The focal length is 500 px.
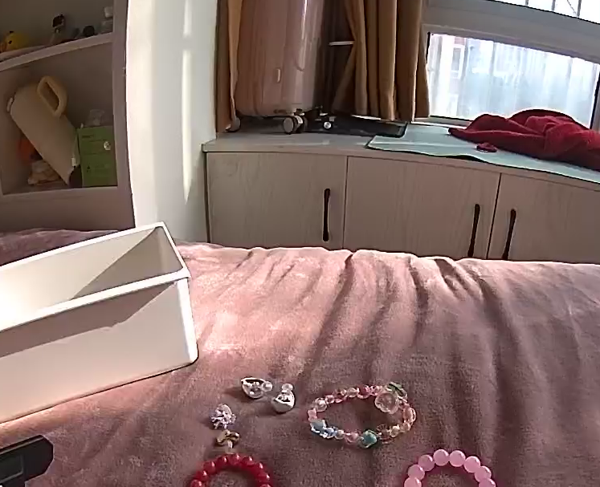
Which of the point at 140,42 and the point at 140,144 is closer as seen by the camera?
the point at 140,42

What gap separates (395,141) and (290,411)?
964 millimetres

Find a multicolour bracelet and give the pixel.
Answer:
(362, 412)

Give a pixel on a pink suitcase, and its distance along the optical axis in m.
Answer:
(286, 18), 1.252 m

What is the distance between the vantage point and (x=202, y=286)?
626 millimetres

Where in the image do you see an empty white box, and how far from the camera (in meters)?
(65, 322), 0.406 meters

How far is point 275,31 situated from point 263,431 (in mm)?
1155

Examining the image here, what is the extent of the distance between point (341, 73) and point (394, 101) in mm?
182

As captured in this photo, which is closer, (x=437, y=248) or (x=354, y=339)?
(x=354, y=339)

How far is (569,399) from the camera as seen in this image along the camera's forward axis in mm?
355

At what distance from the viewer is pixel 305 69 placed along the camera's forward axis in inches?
52.57

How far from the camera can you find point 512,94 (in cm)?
158.2

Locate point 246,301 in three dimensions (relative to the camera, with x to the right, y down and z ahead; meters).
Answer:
(-0.062, 0.065, 0.574)

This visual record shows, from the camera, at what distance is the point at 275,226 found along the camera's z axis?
124.3 cm

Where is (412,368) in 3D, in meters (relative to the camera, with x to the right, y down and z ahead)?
(0.099, 0.110, 0.418)

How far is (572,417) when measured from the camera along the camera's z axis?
334 mm

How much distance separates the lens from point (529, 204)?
3.494ft

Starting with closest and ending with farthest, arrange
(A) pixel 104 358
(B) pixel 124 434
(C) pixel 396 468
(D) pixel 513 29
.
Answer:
(C) pixel 396 468
(B) pixel 124 434
(A) pixel 104 358
(D) pixel 513 29

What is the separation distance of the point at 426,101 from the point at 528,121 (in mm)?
346

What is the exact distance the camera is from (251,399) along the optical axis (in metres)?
0.416
